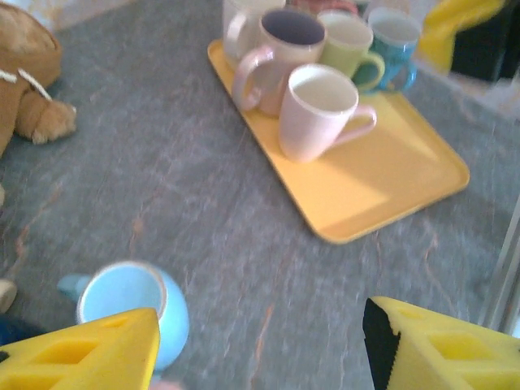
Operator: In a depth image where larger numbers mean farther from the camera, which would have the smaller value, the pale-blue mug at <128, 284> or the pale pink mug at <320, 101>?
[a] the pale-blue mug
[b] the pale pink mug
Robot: [a]
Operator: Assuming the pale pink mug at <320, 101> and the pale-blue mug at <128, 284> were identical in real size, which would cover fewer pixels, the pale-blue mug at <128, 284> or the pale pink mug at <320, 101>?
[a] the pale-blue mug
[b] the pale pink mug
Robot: [b]
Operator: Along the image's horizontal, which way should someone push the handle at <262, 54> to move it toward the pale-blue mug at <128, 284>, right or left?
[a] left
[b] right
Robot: [a]
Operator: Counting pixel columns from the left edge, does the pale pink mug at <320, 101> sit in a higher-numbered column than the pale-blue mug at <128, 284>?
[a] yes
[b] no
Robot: [a]
